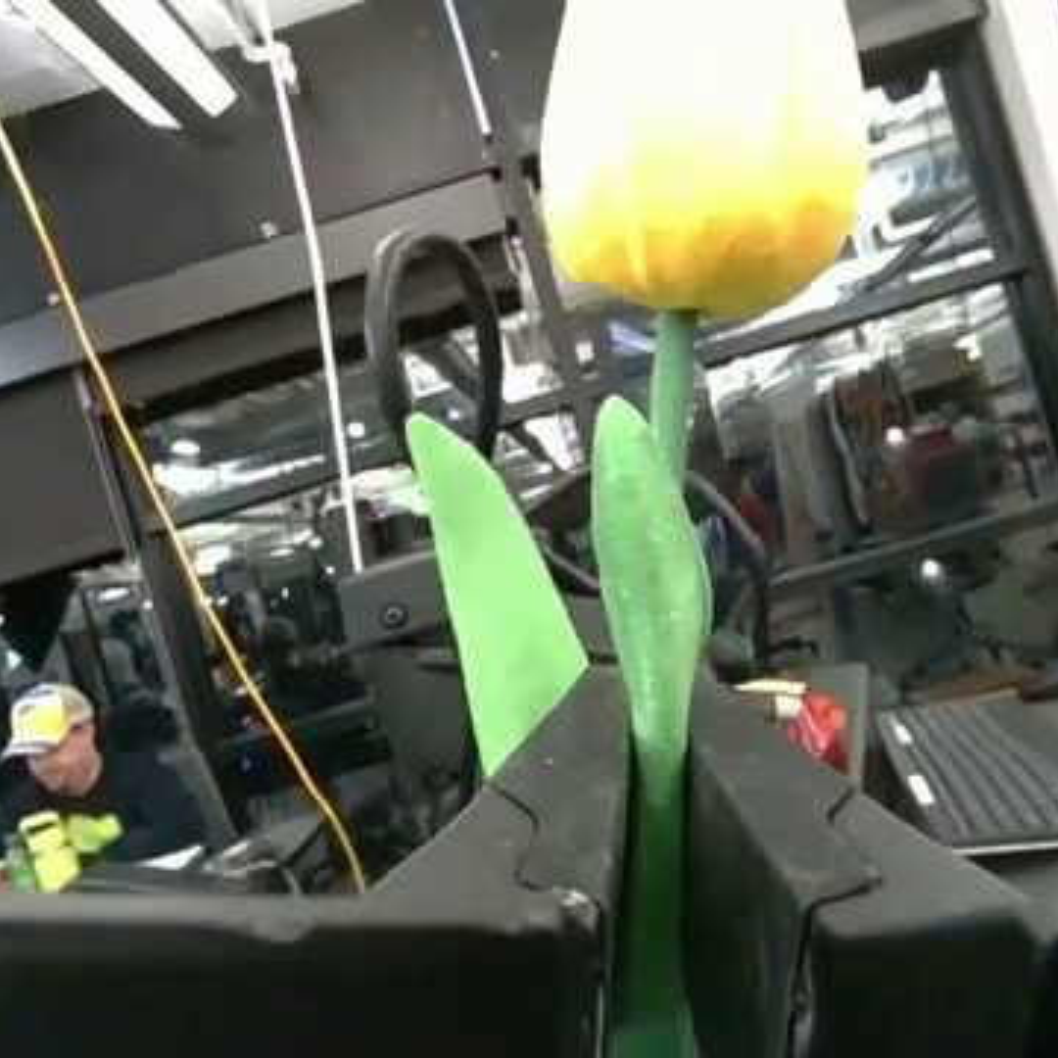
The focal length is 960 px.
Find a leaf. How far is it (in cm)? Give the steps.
Pixel: (492, 589)
Endpoints: (445, 598), (548, 575)
Size in pixels = √((548 − 445)² + (598 − 575)²) = 106 px
Physical size ≈ 1.3 cm
Distance = focal length × physical size / size in pixels = 960 × 1.3 / 106 = 11.8 cm
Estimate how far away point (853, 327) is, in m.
3.383
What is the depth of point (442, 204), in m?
3.022
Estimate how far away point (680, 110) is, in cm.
8.9
